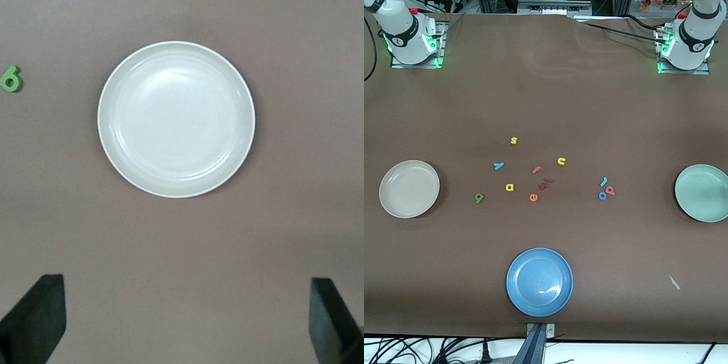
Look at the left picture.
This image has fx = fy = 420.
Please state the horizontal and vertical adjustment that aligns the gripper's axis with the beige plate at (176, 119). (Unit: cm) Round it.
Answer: left 4 cm and up 3 cm
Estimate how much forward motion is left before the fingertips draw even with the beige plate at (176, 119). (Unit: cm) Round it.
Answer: 39 cm
